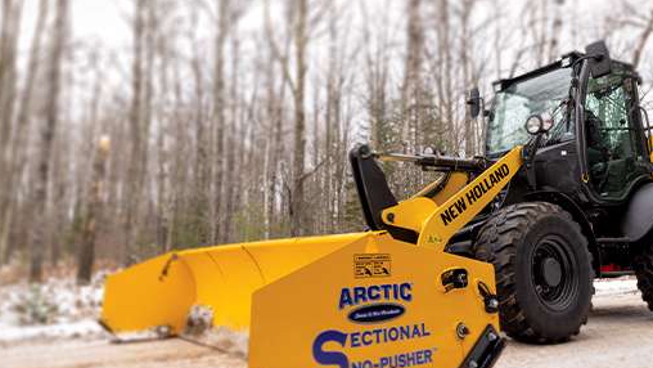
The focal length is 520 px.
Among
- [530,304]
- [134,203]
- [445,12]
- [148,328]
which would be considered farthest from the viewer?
[445,12]

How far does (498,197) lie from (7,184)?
34.1ft

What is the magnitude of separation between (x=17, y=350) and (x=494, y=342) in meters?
3.44

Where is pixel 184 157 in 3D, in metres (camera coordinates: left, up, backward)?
(5.11, 0.96, -19.00)

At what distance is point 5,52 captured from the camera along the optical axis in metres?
6.28

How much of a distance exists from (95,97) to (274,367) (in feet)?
74.3

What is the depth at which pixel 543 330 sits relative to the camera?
12.7 feet

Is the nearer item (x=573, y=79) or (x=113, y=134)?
(x=573, y=79)

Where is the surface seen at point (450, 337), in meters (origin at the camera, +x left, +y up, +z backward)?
(-0.64, -0.79, -2.65)

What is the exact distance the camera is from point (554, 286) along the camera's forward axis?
4.07m

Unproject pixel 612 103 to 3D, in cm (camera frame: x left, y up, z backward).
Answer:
(-300, 84, -530)

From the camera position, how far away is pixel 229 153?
16.5 metres

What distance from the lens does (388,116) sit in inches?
381

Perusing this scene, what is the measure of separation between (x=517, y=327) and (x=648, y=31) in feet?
44.3

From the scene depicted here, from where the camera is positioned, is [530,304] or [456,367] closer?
[456,367]

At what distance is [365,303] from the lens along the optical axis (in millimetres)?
2450

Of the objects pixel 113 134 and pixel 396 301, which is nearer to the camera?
pixel 396 301

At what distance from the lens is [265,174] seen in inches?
408

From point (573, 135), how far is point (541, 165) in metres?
0.39

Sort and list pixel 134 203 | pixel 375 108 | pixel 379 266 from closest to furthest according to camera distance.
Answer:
pixel 379 266 → pixel 375 108 → pixel 134 203

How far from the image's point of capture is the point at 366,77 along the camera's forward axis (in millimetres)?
16679

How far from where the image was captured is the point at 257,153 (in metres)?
16.0

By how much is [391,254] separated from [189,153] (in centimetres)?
1784
